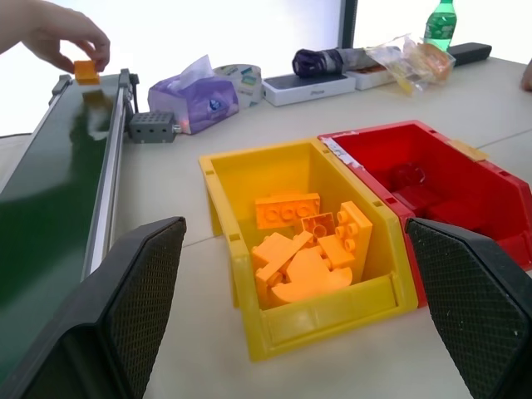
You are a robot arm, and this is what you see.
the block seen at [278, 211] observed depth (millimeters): 325
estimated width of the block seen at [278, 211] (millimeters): 31
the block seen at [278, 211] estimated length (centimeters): 6
